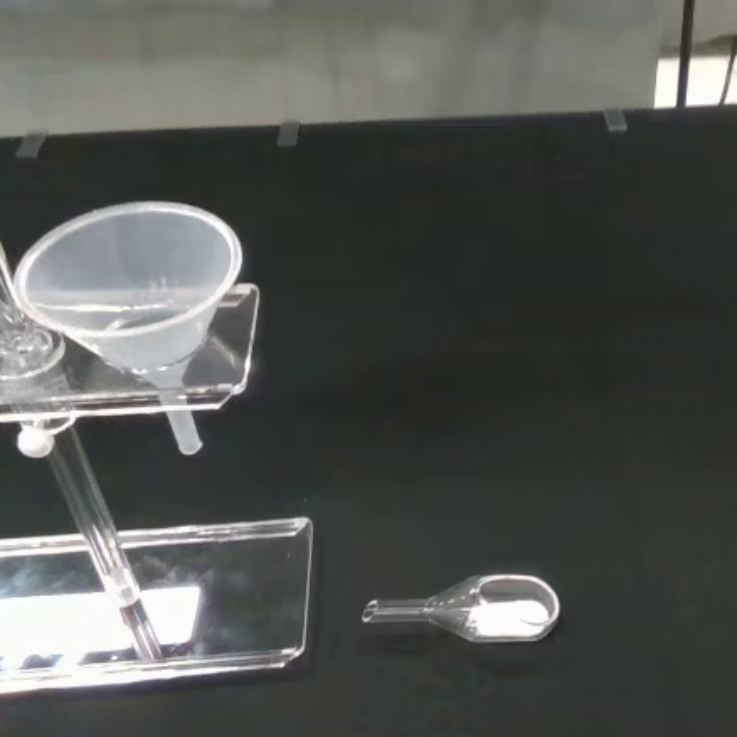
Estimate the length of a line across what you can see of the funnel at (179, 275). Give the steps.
True size ≈ 7.5 cm
Edge pixels: (104, 360), (225, 224)
Size in pixels = √((225 − 104)² + (360 − 224)²) = 182 px
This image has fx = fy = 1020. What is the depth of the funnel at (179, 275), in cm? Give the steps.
Distance = focal length × true size ÷ size in pixels = 1020 × 7.5 ÷ 182 = 42.0 cm
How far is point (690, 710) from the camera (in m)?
0.525
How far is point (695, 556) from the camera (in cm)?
59.7
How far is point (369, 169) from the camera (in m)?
0.907
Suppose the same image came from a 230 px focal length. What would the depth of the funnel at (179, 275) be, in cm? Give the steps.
Distance = focal length × true size ÷ size in pixels = 230 × 7.5 ÷ 182 = 9.5 cm
